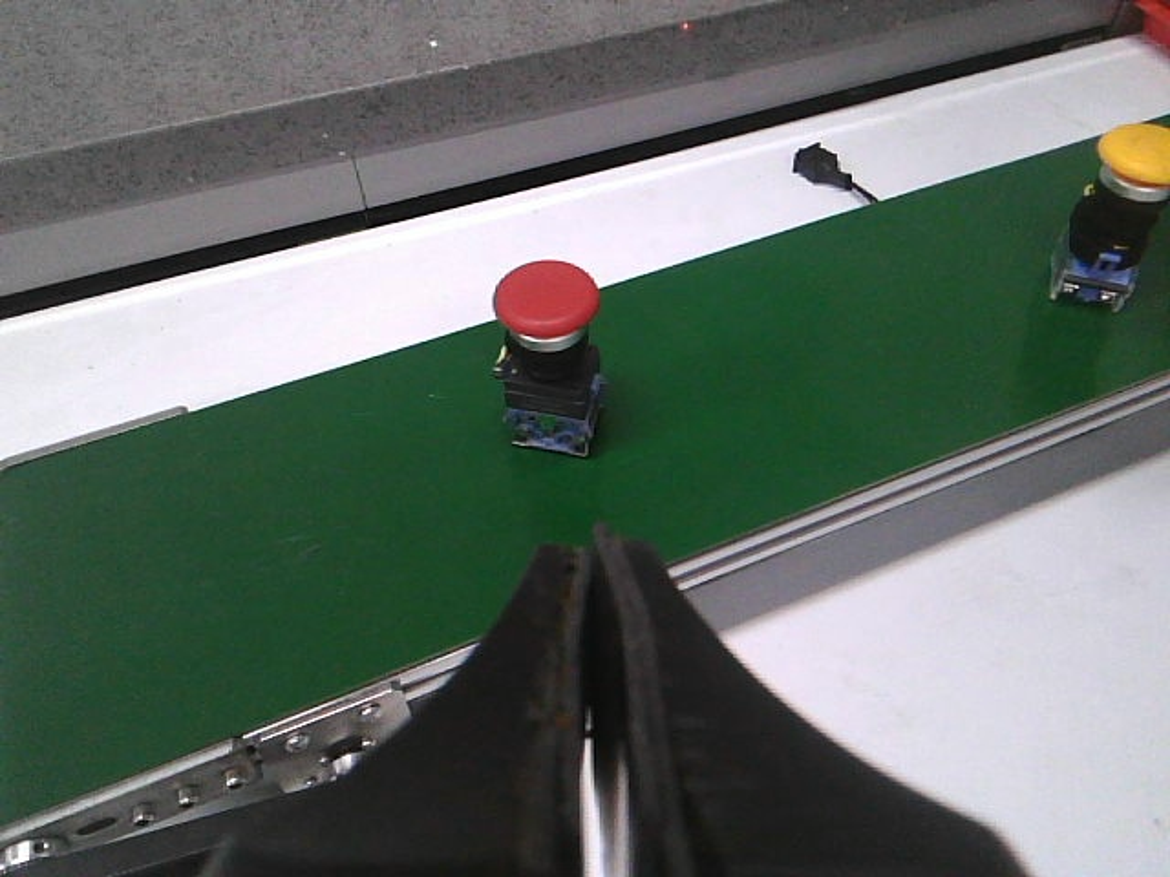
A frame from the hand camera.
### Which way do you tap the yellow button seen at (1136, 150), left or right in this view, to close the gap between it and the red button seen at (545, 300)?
left

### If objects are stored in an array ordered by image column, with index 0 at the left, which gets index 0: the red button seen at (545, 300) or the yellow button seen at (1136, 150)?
the red button

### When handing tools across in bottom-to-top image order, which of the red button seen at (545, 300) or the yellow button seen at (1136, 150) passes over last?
the yellow button

